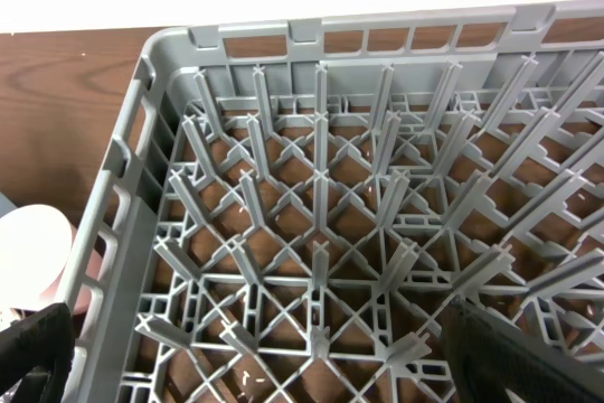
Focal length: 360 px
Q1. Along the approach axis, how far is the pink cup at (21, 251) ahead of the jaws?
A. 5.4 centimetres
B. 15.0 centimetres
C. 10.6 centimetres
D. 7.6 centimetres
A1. B

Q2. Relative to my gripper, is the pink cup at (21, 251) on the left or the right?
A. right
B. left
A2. B

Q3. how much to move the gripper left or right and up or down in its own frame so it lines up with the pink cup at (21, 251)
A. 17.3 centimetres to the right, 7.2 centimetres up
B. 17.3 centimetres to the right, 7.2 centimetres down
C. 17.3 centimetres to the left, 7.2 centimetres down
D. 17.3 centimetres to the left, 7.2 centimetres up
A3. C

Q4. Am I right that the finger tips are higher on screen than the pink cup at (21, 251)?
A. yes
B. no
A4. B

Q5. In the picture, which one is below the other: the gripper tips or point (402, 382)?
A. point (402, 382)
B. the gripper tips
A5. A

